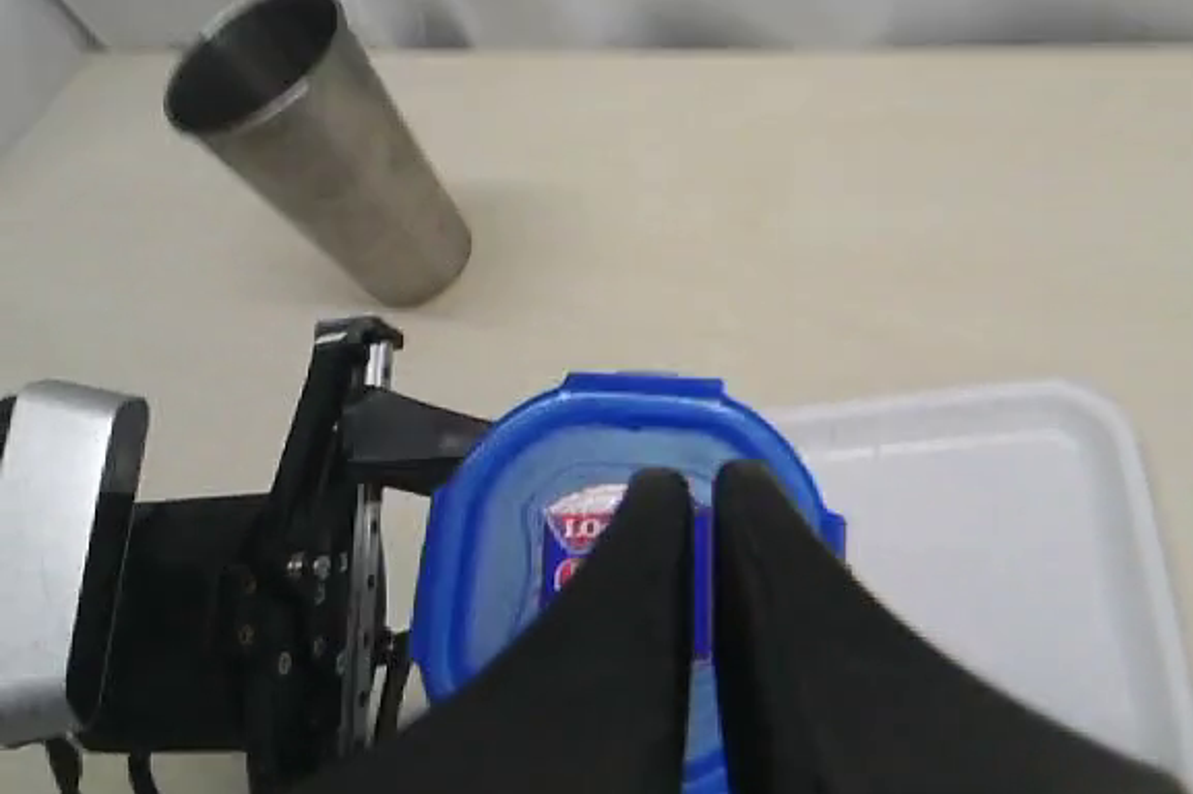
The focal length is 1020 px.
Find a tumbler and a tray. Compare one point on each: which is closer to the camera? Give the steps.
Tumbler: at (321, 147), depth ≈ 45.6 cm
Tray: at (993, 553), depth ≈ 38.3 cm
Compare the depths: 38.3 < 45.6
Closer: tray
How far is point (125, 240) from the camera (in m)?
0.671
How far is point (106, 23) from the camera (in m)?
0.789
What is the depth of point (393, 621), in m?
0.443
